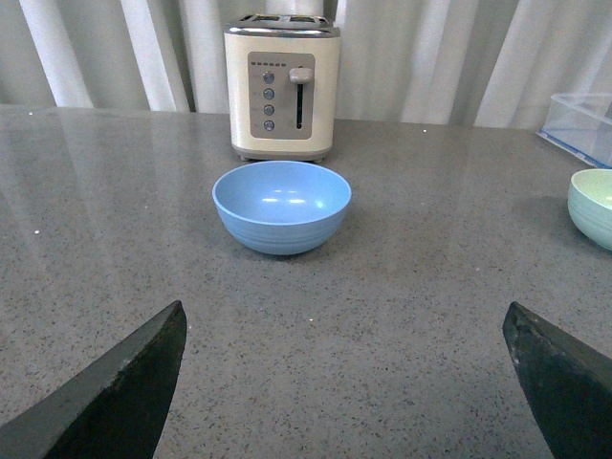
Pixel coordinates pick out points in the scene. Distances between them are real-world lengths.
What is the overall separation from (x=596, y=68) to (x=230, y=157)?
0.706 m

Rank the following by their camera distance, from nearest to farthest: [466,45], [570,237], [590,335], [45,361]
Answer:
[45,361]
[590,335]
[570,237]
[466,45]

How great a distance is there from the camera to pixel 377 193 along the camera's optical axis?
1.660ft

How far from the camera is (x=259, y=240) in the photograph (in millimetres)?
343

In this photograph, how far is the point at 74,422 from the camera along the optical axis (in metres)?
0.060

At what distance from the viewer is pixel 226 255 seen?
1.243 feet

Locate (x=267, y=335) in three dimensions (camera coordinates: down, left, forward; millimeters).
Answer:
(77, 30, 294)

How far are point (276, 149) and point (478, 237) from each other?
0.960ft

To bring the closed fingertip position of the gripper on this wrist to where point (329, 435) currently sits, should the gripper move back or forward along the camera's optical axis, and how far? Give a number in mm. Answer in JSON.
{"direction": "forward", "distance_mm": 129}

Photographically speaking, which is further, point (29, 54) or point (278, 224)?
point (29, 54)

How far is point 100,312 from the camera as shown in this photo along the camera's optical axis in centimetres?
30.7

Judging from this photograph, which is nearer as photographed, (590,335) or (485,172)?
(590,335)

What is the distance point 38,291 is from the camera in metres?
0.324

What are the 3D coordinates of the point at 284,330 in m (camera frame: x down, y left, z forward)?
(0.075, 0.017, 0.299)

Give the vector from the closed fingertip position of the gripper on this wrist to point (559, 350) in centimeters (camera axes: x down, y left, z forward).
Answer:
(0.3, -4.5, -2.1)

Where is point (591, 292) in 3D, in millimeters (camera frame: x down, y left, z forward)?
(53, -268, 354)

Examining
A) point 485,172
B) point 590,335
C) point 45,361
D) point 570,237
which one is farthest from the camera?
point 485,172

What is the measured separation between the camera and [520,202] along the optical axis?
0.503 metres

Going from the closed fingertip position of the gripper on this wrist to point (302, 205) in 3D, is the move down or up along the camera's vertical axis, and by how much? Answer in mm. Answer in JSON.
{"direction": "up", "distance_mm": 56}

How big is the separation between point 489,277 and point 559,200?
0.238m

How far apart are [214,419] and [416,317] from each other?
17.5 cm

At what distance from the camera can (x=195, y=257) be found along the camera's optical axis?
1.225ft

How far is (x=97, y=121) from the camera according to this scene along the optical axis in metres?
0.716

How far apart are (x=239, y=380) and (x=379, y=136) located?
0.562 metres

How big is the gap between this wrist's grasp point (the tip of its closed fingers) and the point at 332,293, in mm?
239

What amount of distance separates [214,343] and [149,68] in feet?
2.149

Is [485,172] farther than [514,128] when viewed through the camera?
No
